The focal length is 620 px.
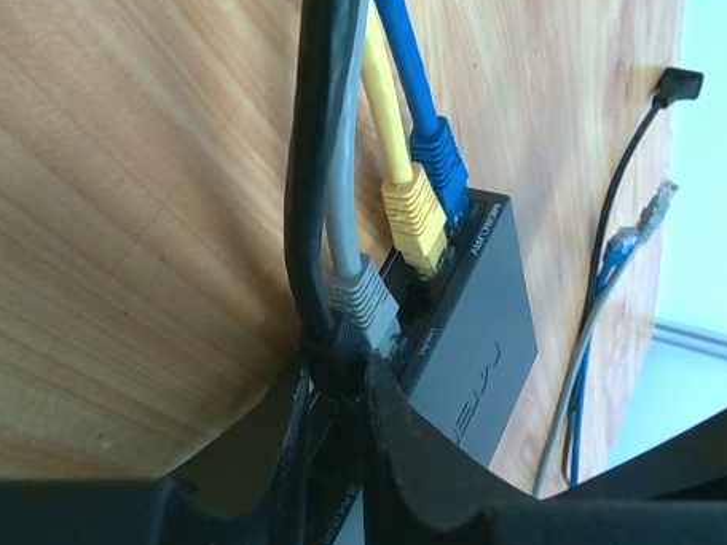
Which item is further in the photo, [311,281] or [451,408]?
[451,408]

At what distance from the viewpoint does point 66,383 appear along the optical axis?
9.8 centimetres

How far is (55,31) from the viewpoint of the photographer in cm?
8.3

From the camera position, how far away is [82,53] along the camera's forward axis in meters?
0.087

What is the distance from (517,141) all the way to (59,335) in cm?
19.4

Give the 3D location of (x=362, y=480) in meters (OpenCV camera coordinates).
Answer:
(0.000, 0.048, 0.142)

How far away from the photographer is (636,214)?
0.532 m

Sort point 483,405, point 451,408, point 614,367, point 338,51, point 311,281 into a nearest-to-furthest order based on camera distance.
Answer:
point 338,51 < point 311,281 < point 451,408 < point 483,405 < point 614,367

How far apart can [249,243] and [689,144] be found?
597 mm

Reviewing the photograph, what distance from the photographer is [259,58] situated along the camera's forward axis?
11.7 cm

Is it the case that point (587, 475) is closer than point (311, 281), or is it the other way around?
point (311, 281)

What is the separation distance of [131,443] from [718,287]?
0.851m

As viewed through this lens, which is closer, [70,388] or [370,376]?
[70,388]

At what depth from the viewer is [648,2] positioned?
0.369 meters

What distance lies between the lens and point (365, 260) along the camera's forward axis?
0.139 metres

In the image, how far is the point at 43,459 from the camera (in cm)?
9.7

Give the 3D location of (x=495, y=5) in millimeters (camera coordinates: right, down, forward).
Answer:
(41, -84, 198)

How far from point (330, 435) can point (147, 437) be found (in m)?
0.046

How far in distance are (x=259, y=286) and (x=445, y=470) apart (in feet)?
0.213

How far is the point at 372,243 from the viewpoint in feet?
0.545

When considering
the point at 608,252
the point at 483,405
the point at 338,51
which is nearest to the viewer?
the point at 338,51

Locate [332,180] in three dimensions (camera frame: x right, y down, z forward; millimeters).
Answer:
(-6, -17, 114)
